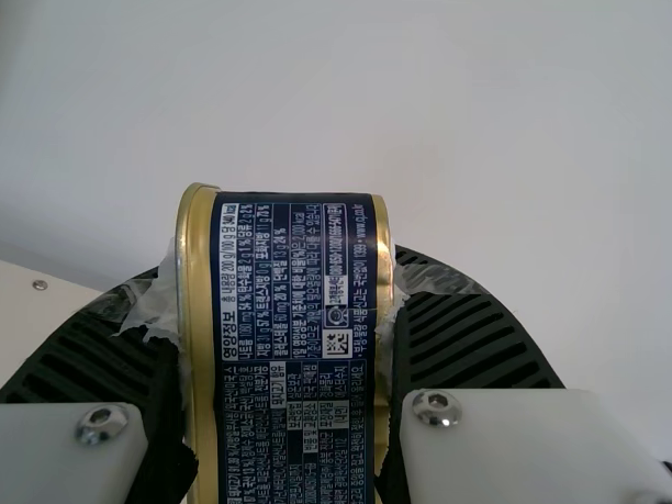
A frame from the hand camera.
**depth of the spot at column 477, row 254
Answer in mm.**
Roughly 606 millimetres from the viewpoint.

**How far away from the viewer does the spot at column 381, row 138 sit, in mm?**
Around 526 millimetres.

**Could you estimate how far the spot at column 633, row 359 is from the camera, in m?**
Estimated at 0.674 metres.

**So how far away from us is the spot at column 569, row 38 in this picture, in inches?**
That's 19.0 inches.

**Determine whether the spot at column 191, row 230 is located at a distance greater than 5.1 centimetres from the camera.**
Yep

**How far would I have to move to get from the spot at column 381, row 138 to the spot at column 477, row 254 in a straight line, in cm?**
Straight line: 21.7 centimetres.

